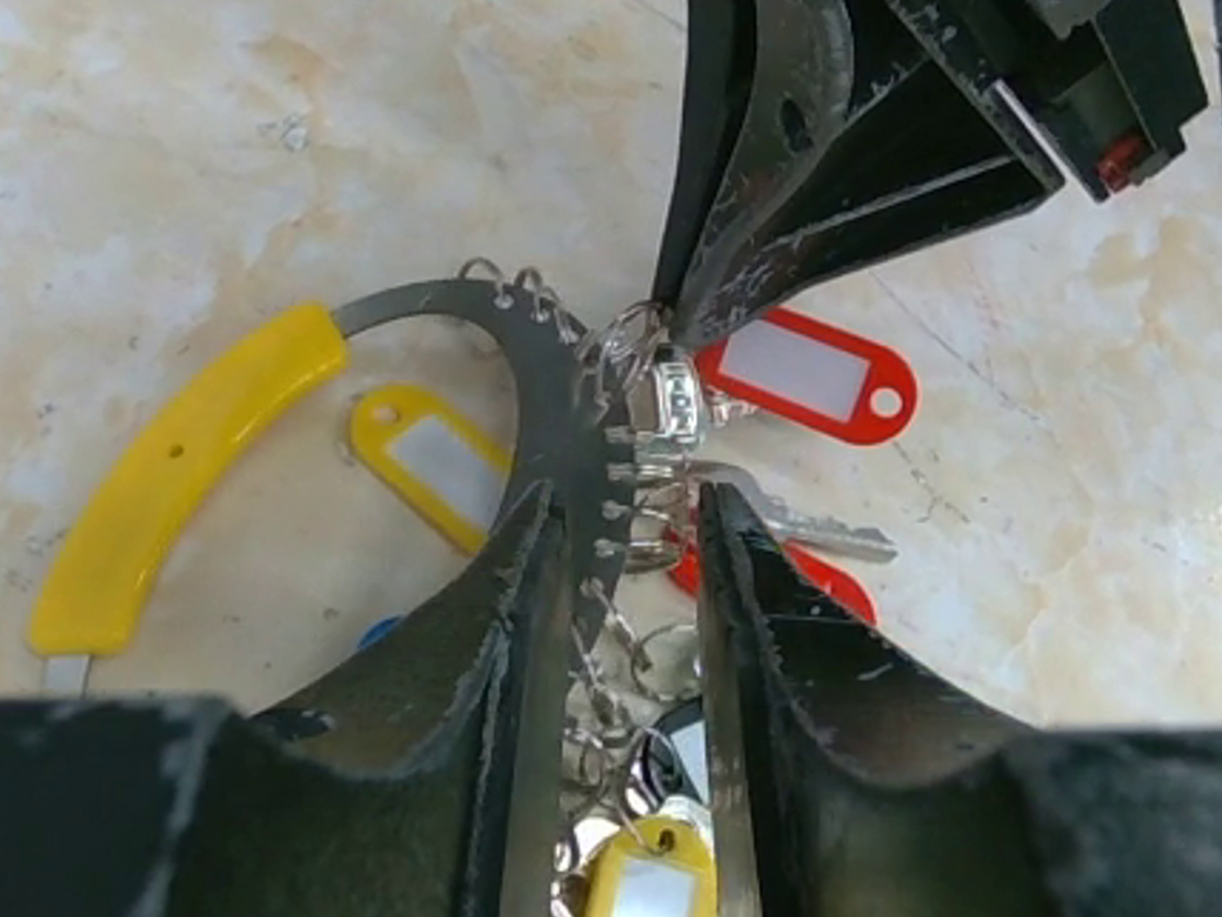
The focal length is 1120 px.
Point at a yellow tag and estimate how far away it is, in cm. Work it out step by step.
Pixel: (426, 452)
Edge pixels: (400, 495), (465, 419)
Size in the image = sqrt((465 - 400)**2 + (495 - 419)**2) = 100 px
True size ~ 2.2 cm
Distance from the camera = focal length * true size / size in the image = 1120 * 2.2 / 100 = 24.6 cm
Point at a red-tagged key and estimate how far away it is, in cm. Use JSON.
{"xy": [795, 367], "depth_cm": 25.4}
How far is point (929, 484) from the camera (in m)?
0.27
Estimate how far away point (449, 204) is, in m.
0.27
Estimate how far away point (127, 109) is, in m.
0.26
